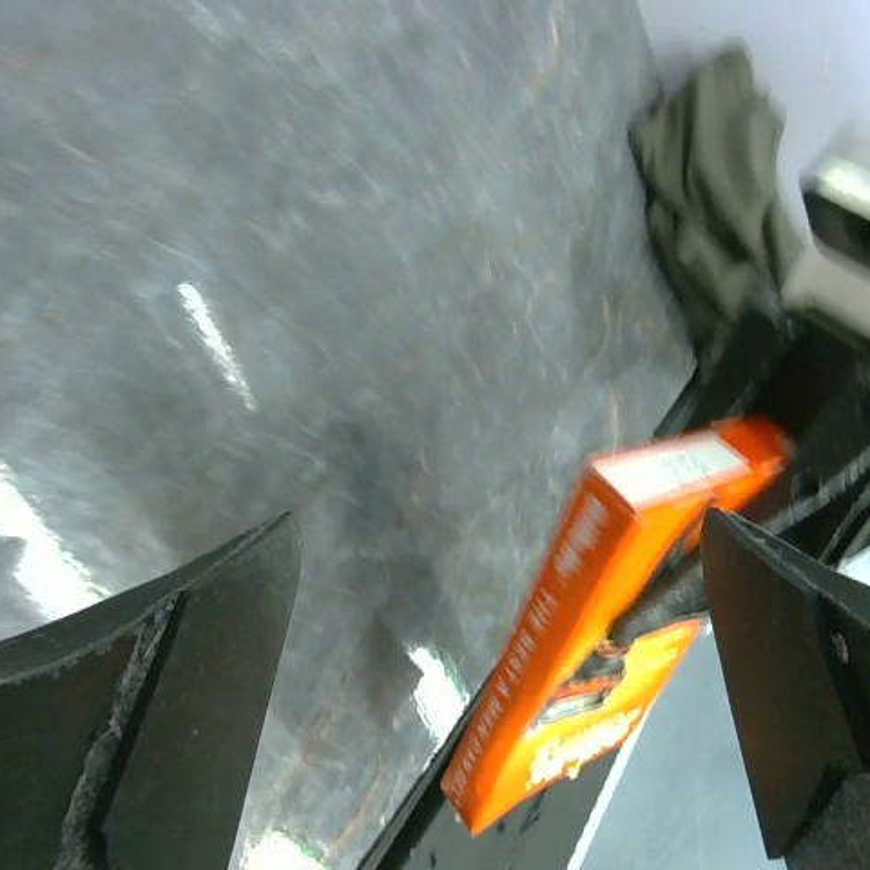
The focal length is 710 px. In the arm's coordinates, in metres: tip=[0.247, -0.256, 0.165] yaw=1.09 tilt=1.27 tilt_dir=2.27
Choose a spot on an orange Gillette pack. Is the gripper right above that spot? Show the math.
Orange Gillette pack: at (559, 705)
Going straight down, the gripper lands at: (150, 549)
Offset right in the picture ≈ 0.112 m
Offset up in the picture ≈ -0.055 m
Picture right, in the arm's axes = (cos(yaw), sin(yaw)) = (cos(1.09), sin(1.09)) = (0.462, 0.887)
Picture up, in the arm's axes = (-sin(yaw), cos(yaw)) = (-0.887, 0.462)
Move = offset right × picture right + offset up × picture up = 0.112 × (0.462, 0.887) + (-0.055) × (-0.887, 0.462) = (0.101, 0.074) m
New position = tip + move = (0.247, -0.256) + (0.101, 0.074) = (0.348, -0.182) m
Length of the move = √(0.101² + 0.074²) = 0.125 m
Lined up (within 0.02 m)? 0.125 ≥ 0.02, so no
